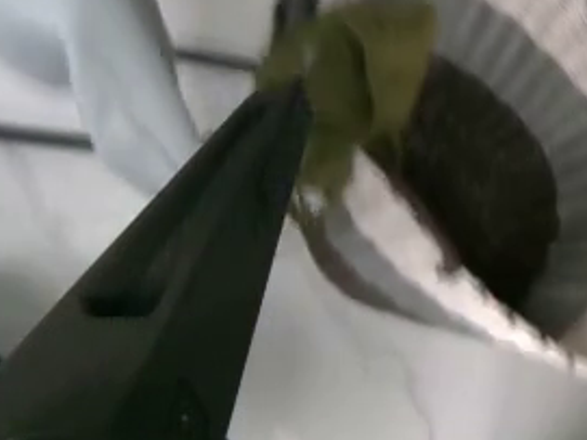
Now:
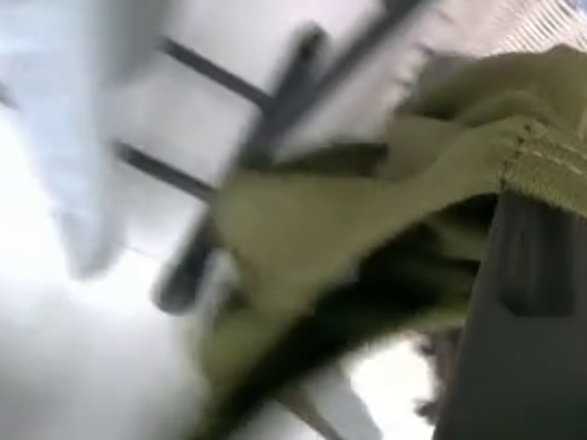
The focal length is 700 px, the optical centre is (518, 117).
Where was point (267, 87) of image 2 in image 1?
[265, 64]
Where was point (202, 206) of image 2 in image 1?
hidden
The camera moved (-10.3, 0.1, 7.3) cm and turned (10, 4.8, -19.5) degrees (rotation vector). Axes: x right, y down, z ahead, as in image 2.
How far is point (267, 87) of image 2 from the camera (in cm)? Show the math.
Match in image 1: (265, 64)
Lens distortion: small
With the camera's turn undone = (265, 64) rotated by (-10, -4.8, 19.5) degrees = (213, 91)
Parallax in x = 213 − 267 = -54 px
Pixels from centre = 213 − 518 = -305 px
Depth = (focal length × move right − pixels from centre × move ahead) / parallax = (700 × (-10.3) − (-305) × 7.3) / (-54) = (-7210 − (-2226.5)) / (-54) = -4983.5 / (-54) = 92.3 cm
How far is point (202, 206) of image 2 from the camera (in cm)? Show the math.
Match in image 1: hidden, so can't triangulate
Depth ≈ 84.5 cm
